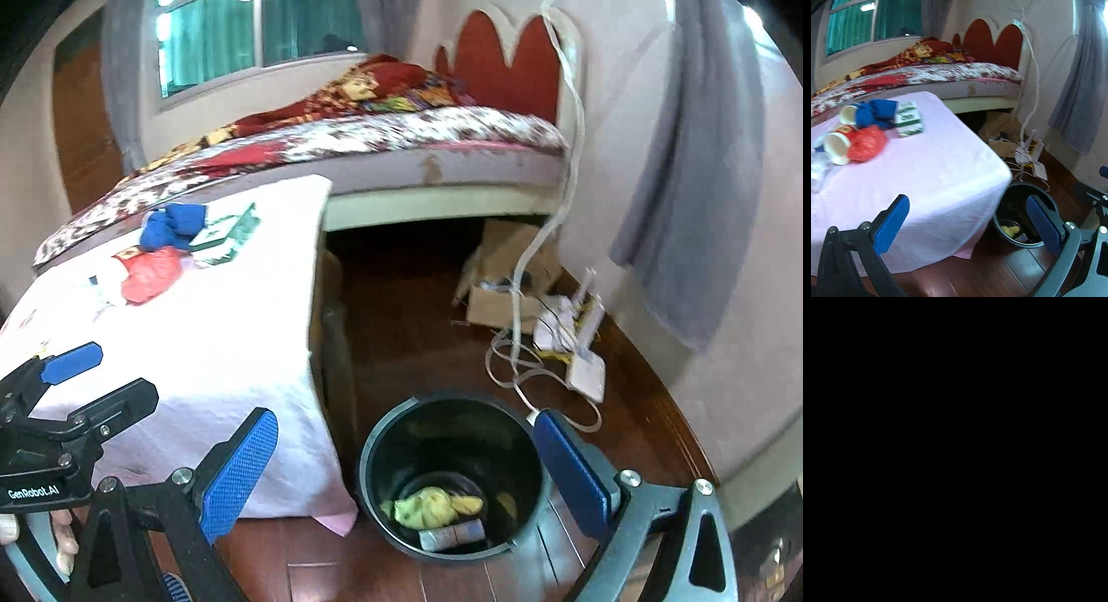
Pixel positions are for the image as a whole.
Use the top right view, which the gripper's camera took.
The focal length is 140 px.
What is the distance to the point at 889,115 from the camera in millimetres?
297

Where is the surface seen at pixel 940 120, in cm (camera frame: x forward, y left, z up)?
(35.9, 5.0, 7.4)

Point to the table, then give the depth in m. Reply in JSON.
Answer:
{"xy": [948, 164], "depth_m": 0.232}

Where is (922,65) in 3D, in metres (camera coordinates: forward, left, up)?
(1.107, 0.352, 0.777)

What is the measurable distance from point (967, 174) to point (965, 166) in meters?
0.018

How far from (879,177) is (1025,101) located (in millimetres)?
1085

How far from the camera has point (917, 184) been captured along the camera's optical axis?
199 mm

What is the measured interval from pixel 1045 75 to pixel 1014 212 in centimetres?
89.6

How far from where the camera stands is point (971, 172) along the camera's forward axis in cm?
21.9

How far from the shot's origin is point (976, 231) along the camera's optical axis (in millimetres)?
320

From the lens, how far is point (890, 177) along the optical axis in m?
0.206

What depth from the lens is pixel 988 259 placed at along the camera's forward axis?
42.7cm

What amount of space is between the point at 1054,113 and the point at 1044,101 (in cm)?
25.5

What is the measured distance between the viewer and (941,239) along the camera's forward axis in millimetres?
240

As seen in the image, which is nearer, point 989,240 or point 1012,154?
point 989,240

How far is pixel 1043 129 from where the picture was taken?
892 mm

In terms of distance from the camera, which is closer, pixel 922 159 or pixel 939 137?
pixel 922 159

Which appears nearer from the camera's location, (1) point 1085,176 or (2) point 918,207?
(2) point 918,207
